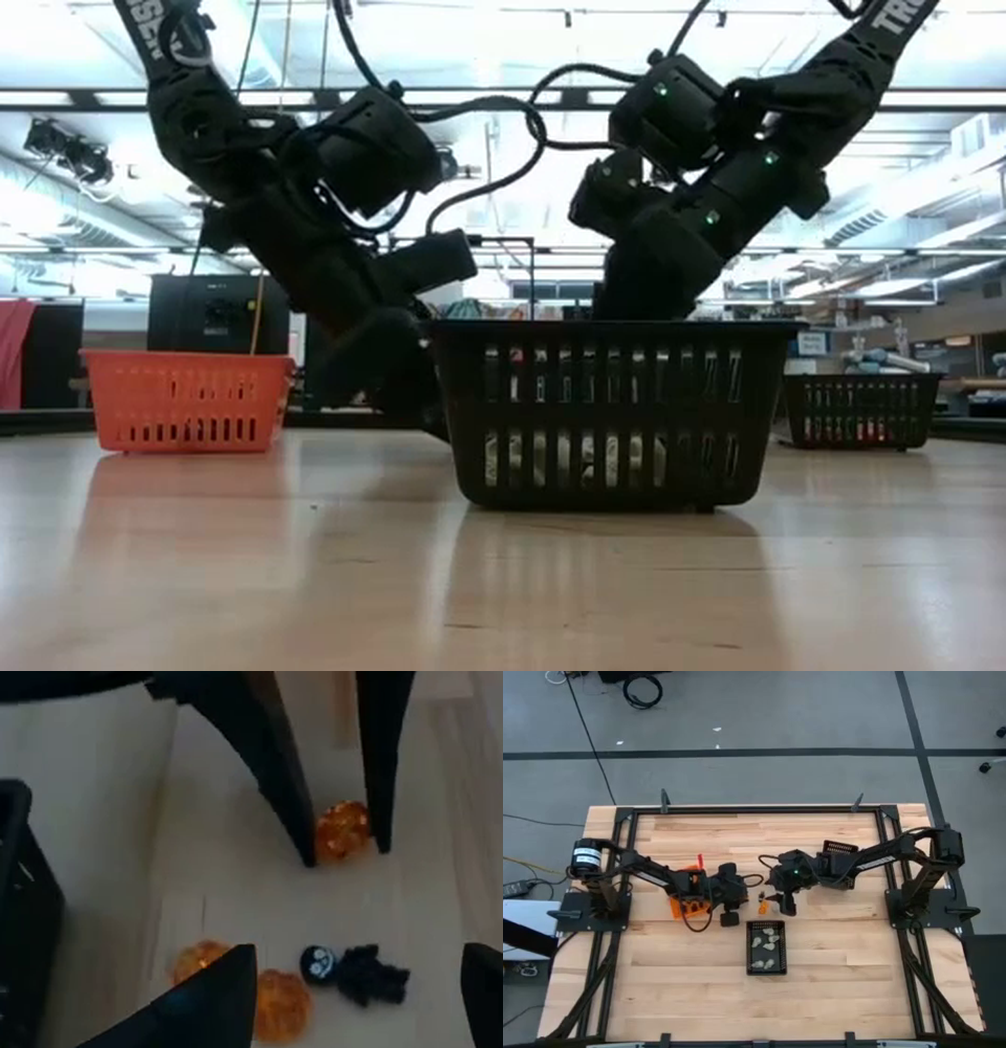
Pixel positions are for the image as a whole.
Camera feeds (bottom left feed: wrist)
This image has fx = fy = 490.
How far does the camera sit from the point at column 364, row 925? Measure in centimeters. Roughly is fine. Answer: Somewhere near 17 centimeters.
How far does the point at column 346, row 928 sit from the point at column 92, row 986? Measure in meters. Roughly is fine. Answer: Somewhere around 0.09 meters.
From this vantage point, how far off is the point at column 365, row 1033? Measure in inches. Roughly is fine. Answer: Around 6 inches.
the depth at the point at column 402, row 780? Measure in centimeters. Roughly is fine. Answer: Roughly 19 centimeters from the viewpoint.
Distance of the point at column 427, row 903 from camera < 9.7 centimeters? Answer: Nope.
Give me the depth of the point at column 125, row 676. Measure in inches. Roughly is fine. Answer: Close to 6 inches.
